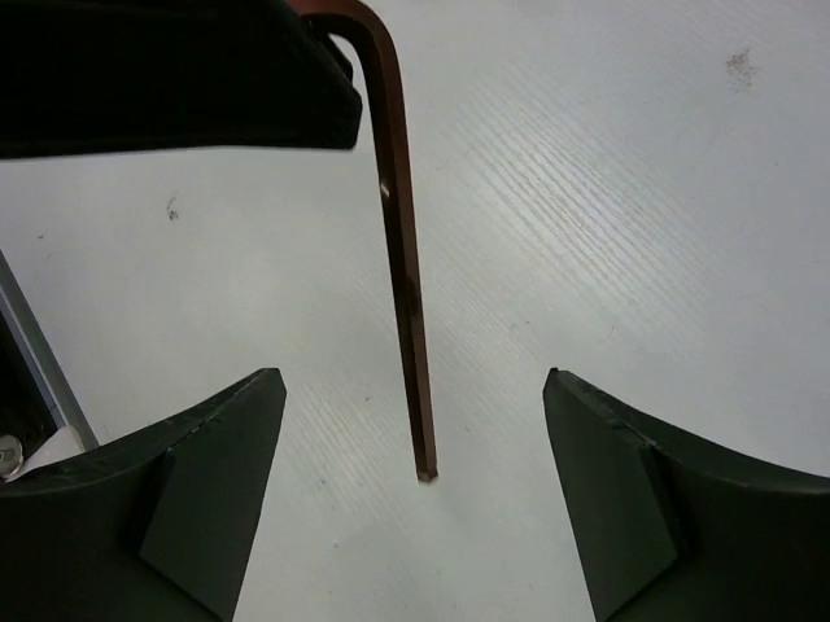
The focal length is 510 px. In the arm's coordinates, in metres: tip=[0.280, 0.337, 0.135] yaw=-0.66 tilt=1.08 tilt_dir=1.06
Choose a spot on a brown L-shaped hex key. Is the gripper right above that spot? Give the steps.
Brown L-shaped hex key: pixel (350, 20)
Where the gripper would land: (483, 394)
Error right in the image: about 0.008 m (measured parallel to the ground, though from here the point appears left of the landing spot)
Error up in the image: about 0.067 m
Image right, in the arm's axes = (cos(yaw), sin(yaw)) = (cos(-0.66), sin(-0.66)) = (0.790, -0.613)
Image up, in the arm's axes = (-sin(yaw), cos(yaw)) = (0.613, 0.790)
Move = error right * image right + error up * image up = 0.008 * (0.790, -0.613) + 0.067 * (0.613, 0.790) = (0.047, 0.048) m
New position = tip + move = (0.280, 0.337) + (0.047, 0.048) = (0.327, 0.385) m
Distance to move = sqrt(0.047^2 + 0.048^2) = 0.067 m
Lined up (within 0.02 m)? 0.067 >= 0.02, so no
